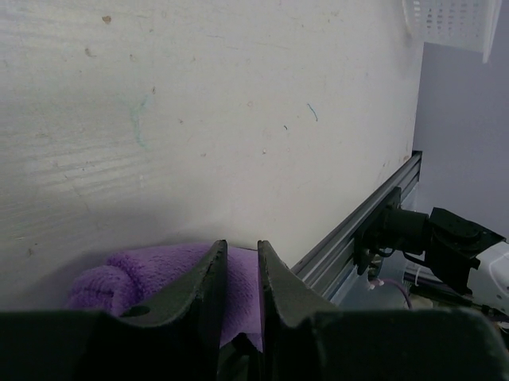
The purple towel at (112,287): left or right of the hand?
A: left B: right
A
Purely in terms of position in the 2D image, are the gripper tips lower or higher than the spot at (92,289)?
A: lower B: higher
B
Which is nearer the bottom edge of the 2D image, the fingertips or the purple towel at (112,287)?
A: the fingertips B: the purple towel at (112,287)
B
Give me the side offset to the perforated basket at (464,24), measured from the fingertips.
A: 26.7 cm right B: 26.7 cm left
A
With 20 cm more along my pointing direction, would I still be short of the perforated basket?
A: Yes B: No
A
